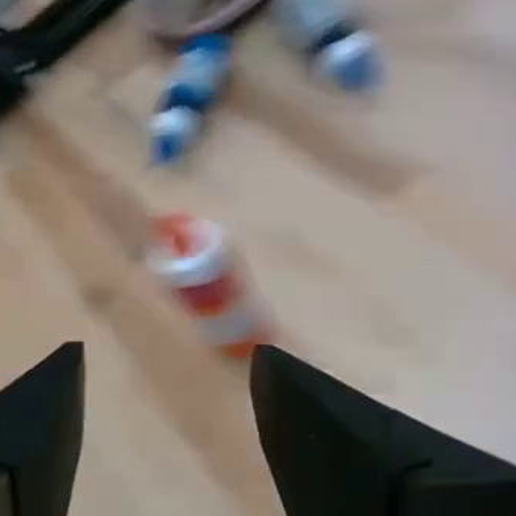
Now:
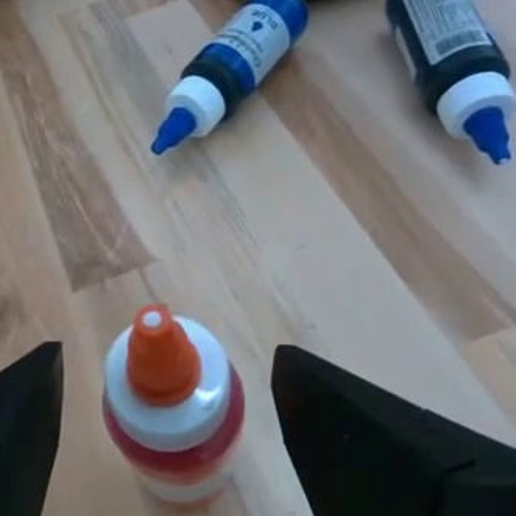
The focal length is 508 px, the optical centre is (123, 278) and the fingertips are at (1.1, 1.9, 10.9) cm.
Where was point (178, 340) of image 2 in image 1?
[195, 235]
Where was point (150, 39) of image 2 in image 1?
[130, 97]
